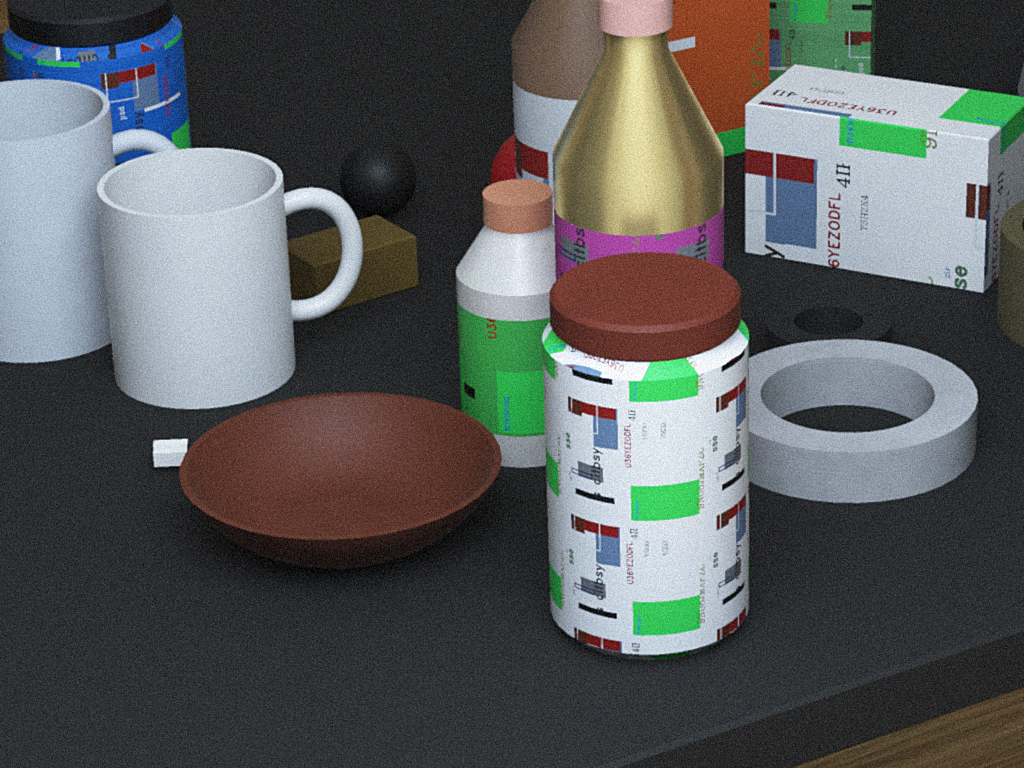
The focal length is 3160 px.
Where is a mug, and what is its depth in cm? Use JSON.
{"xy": [55, 216], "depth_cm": 146.7}
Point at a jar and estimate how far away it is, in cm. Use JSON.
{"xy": [647, 454], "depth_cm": 118.4}
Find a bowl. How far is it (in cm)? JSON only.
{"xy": [341, 477], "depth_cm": 136.5}
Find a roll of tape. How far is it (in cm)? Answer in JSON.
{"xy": [862, 454], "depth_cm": 133.1}
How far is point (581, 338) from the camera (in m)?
1.178
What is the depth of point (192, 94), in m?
1.816
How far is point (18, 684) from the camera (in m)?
1.228
